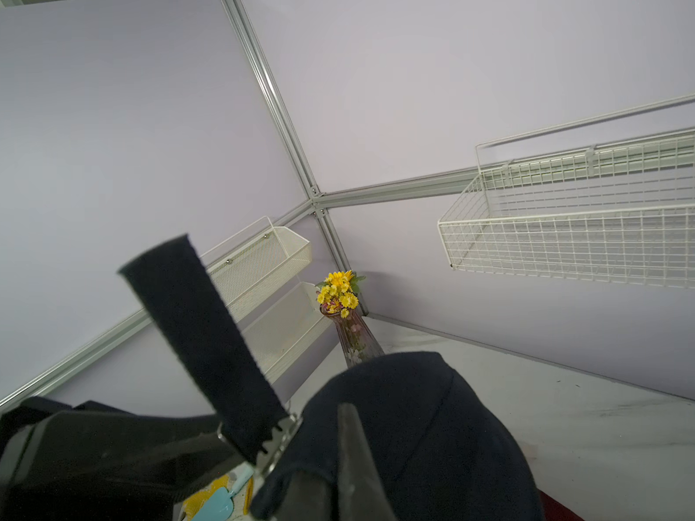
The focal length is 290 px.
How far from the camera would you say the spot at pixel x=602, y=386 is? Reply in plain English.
The picture puts the spot at pixel x=602, y=386 at a depth of 551 millimeters.

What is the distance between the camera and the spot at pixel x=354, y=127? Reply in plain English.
The spot at pixel x=354, y=127 sits 646 millimeters from the camera.

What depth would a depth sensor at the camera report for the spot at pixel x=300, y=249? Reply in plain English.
The spot at pixel x=300, y=249 has a depth from the camera of 668 millimeters.

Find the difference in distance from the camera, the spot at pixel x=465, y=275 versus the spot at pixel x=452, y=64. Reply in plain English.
Measured from the camera, the spot at pixel x=465, y=275 sits behind the spot at pixel x=452, y=64 by 215 millimeters.

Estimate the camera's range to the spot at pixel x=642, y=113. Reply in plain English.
As far as I can tell, the spot at pixel x=642, y=113 is 361 millimeters from the camera.

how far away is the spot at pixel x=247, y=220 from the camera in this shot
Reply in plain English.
Measured from the camera, the spot at pixel x=247, y=220 is 746 millimeters away.

